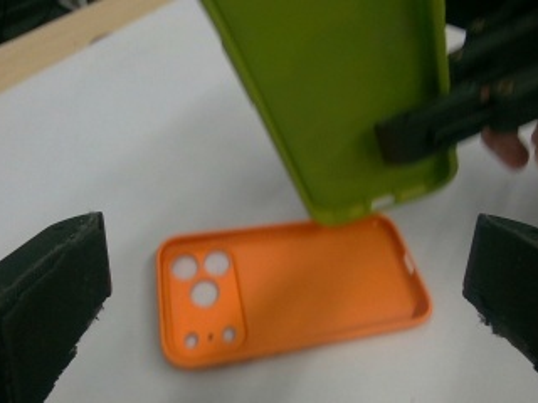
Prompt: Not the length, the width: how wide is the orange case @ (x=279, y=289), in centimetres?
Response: Approximately 7.4 centimetres.

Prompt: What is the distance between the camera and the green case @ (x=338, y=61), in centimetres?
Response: I'd estimate 14.0 centimetres.

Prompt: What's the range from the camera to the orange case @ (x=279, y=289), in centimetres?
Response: It's 21.4 centimetres away.

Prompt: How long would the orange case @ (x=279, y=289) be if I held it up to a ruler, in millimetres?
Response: Roughly 153 millimetres at its longest.

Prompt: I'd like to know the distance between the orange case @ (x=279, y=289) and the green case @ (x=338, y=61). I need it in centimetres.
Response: I get 13.0 centimetres.

